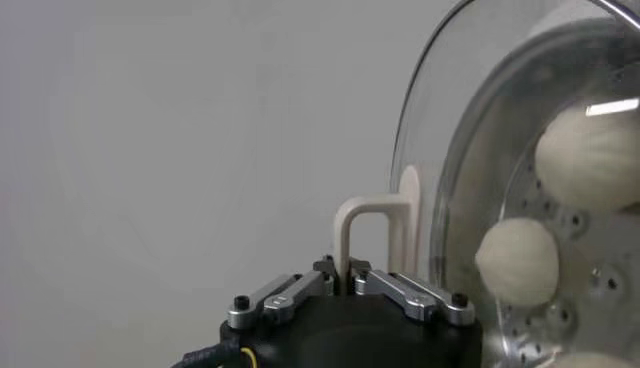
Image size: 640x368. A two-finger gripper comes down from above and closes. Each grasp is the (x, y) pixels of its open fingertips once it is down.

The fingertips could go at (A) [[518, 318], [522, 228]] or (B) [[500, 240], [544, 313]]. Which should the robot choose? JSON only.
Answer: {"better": "B", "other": "slips"}

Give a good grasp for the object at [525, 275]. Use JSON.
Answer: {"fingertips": [[516, 213], [520, 313]]}

